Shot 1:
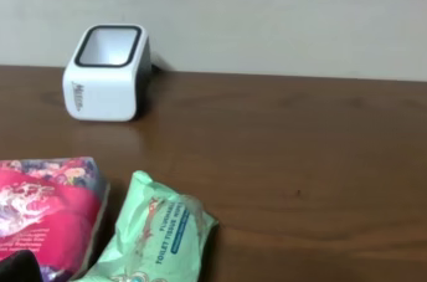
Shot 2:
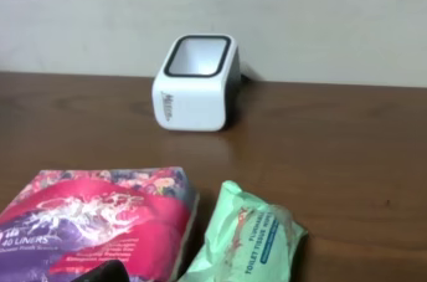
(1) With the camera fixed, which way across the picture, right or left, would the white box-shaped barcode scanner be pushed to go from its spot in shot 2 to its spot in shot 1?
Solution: left
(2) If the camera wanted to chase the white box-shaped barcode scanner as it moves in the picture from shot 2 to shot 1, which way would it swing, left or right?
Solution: left
